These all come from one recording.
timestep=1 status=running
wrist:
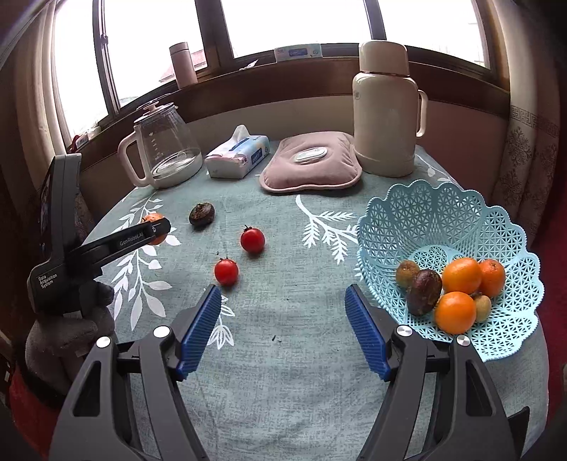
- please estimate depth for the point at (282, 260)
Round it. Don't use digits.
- twenty-five centimetres
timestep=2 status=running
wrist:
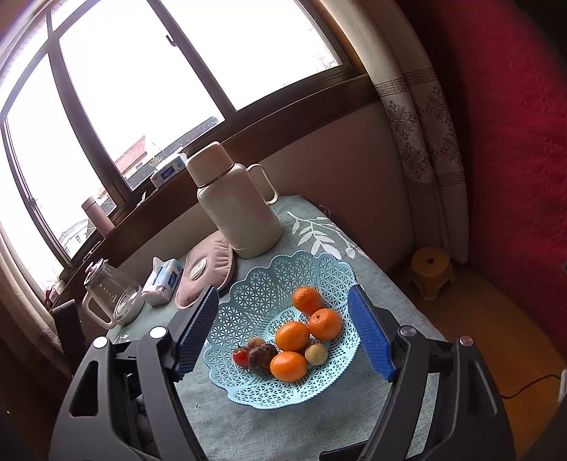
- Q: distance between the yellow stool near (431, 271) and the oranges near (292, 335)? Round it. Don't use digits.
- eighty-six centimetres
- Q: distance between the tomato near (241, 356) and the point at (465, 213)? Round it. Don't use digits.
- ninety-four centimetres
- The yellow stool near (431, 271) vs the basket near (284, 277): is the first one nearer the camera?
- no
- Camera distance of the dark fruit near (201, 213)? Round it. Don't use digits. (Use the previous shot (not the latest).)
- thirty-one centimetres
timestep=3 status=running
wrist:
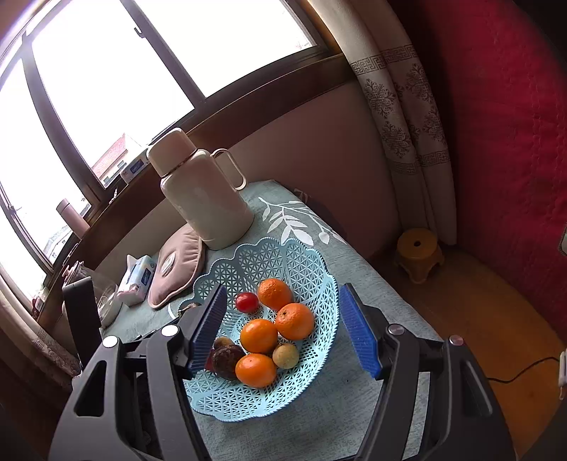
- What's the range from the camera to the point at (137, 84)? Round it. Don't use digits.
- fifty-one centimetres
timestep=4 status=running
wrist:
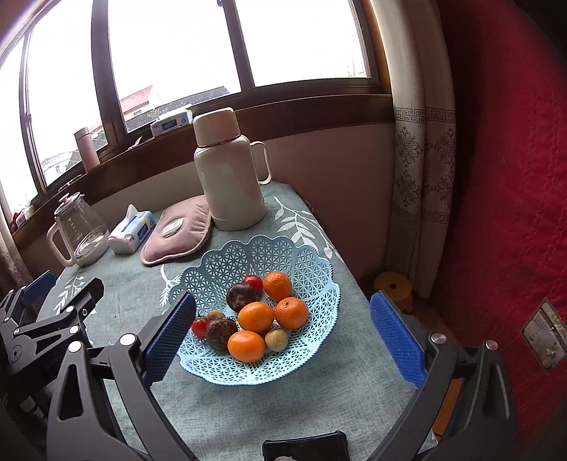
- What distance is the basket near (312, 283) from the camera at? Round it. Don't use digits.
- twenty-seven centimetres
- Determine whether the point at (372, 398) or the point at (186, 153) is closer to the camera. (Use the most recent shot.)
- the point at (372, 398)
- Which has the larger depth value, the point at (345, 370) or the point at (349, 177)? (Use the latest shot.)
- the point at (349, 177)
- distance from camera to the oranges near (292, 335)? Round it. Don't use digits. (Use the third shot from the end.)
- twenty-three centimetres
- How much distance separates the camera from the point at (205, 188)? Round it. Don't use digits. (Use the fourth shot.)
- forty-three centimetres
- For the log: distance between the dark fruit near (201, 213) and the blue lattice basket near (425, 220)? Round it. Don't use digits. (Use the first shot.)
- thirty-one centimetres
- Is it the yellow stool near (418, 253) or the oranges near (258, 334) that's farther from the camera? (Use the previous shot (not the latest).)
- the yellow stool
